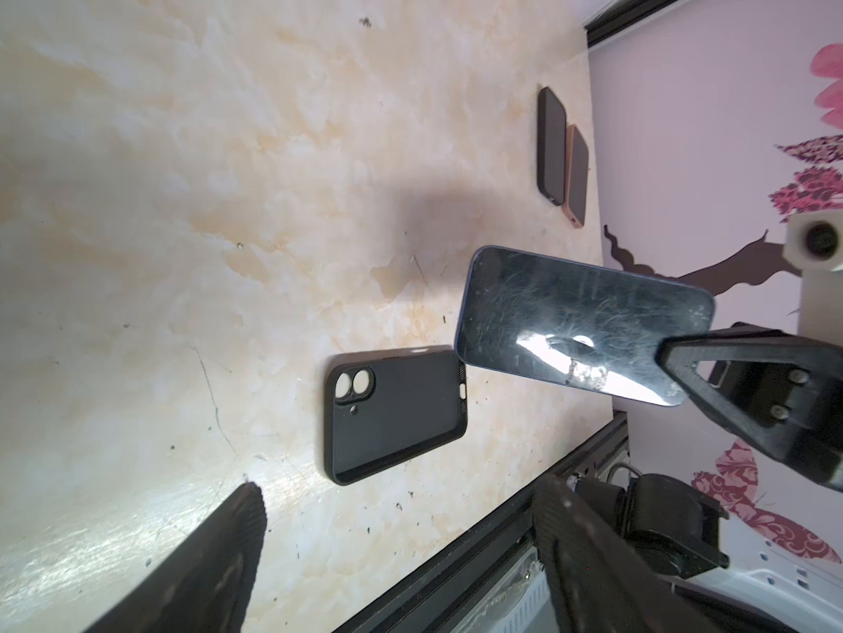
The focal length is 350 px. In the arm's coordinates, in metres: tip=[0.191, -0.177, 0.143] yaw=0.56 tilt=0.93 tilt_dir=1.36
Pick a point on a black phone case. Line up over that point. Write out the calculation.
Black phone case: at (395, 417)
Going straight down, the gripper lands at: (221, 433)
Offset right in the picture: about 0.128 m
Offset up in the picture: about -0.006 m, ignoring height (the point only appears above the landing spot because of the viewpoint)
Picture right, in the arm's axes = (cos(yaw), sin(yaw)) = (cos(0.56), sin(0.56)) = (0.847, 0.531)
Picture up, in the arm's axes = (-sin(yaw), cos(yaw)) = (-0.531, 0.847)
Move = offset right * picture right + offset up * picture up = 0.128 * (0.847, 0.531) + (-0.006) * (-0.531, 0.847) = (0.112, 0.063) m
Goal = tip + move = (0.191, -0.177) + (0.112, 0.063) = (0.303, -0.114) m
Distance to move = sqrt(0.112^2 + 0.063^2) = 0.129 m
Lined up already (within 0.02 m)? 0.129 >= 0.02, so no
